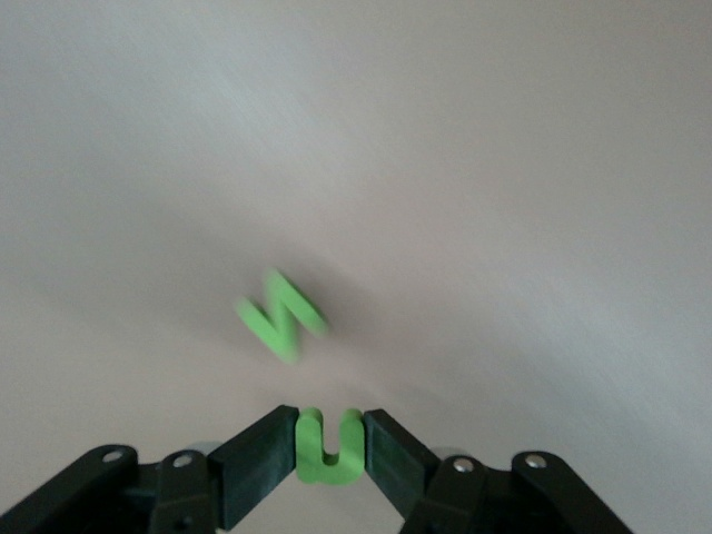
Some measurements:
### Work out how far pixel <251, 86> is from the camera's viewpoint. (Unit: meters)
0.201 m.

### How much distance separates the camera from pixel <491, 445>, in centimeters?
22.1 cm.

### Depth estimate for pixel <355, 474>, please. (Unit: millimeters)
140 mm.

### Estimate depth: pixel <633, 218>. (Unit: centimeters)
20.6 cm.

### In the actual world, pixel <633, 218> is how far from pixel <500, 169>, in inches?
2.7 in.

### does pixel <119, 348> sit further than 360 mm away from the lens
No.

